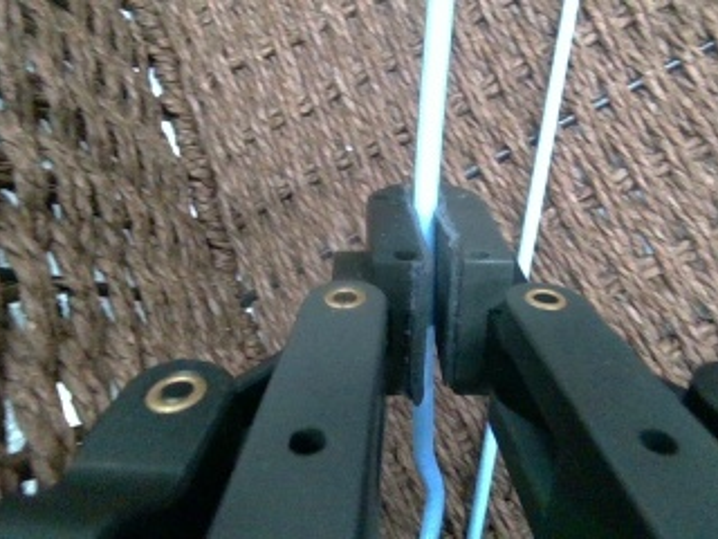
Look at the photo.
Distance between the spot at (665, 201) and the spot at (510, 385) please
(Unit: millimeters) Estimated: 103 mm.
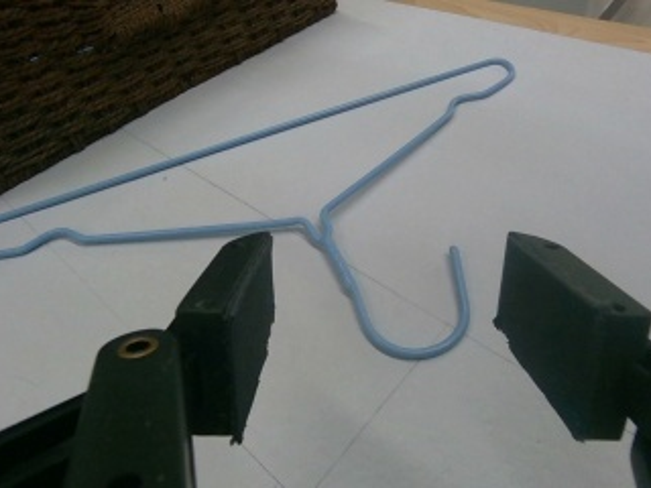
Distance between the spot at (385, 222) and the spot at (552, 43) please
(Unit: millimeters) Estimated: 247 mm.
